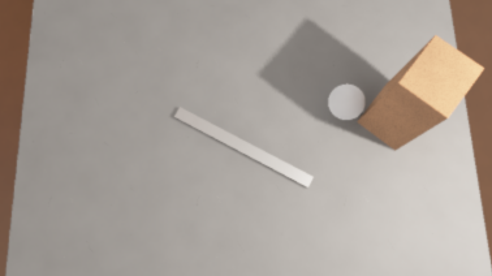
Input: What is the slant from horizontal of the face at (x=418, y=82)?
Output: About 0°
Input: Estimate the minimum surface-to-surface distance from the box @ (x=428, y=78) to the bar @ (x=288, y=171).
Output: About 12.0 cm
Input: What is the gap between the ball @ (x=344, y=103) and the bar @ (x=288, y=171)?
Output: About 10.2 cm
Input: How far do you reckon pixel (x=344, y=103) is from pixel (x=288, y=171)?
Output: About 13.6 cm
